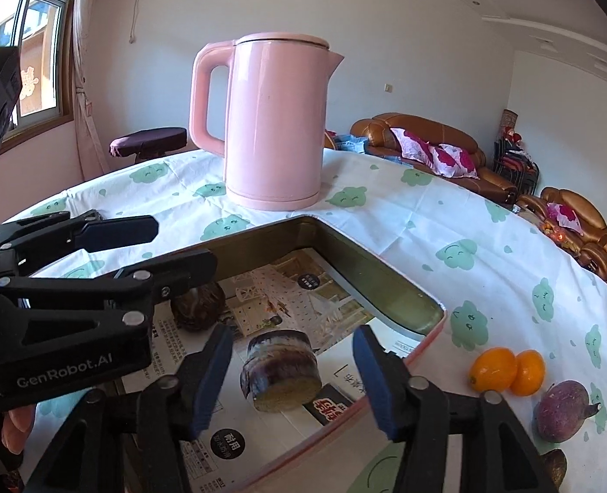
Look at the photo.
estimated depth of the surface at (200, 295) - 17 cm.
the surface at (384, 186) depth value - 38 cm.
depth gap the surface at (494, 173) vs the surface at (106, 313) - 263 cm.
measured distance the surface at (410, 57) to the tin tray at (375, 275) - 318 cm.
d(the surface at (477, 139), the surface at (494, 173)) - 77 cm.
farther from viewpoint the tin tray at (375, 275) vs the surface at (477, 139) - The surface at (477, 139).
